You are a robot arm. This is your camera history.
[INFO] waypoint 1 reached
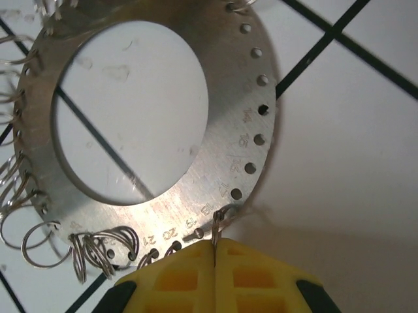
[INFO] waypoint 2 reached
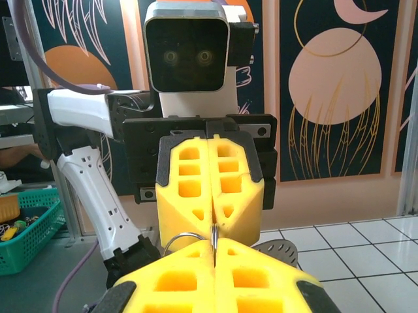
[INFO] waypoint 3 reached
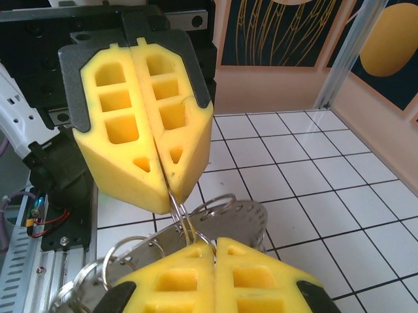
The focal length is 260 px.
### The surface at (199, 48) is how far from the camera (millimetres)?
145 mm

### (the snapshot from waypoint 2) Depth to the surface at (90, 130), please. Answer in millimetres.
461 mm

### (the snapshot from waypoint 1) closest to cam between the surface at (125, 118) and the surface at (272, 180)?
The surface at (272, 180)

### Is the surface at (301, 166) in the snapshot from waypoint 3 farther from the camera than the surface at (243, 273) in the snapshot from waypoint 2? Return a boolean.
True

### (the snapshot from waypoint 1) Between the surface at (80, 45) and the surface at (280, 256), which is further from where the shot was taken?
The surface at (80, 45)

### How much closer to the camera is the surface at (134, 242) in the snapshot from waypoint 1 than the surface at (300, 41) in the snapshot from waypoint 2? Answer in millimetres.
546 mm

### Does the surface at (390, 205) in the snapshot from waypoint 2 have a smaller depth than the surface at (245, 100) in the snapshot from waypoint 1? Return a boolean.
False

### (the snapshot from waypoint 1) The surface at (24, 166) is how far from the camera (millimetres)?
139 mm

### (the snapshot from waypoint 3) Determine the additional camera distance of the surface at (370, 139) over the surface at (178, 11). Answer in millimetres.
626 mm

